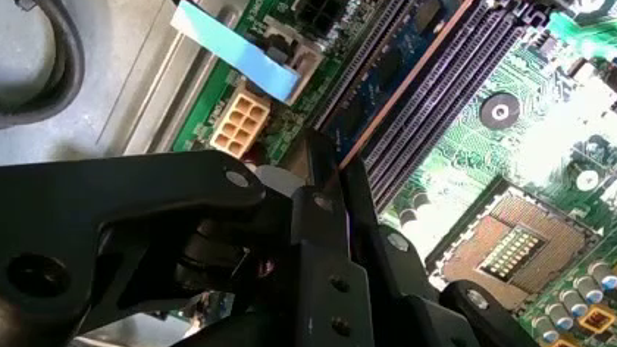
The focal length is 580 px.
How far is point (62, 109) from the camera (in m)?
0.181
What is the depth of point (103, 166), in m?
0.093
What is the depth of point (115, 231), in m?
0.085
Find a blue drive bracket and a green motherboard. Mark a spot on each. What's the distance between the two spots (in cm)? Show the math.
Blue drive bracket: at (275, 80), depth ≈ 14.8 cm
Green motherboard: at (601, 197), depth ≈ 19.2 cm
Difference in the image plane ≈ 11.1 cm
Depth difference = 19.2 - 14.8 = 4.4 cm
Total distance = sqrt(difference in the image plane^2 + depth difference^2) = sqrt(11.1^2 + 4.4^2) = 11.9 cm
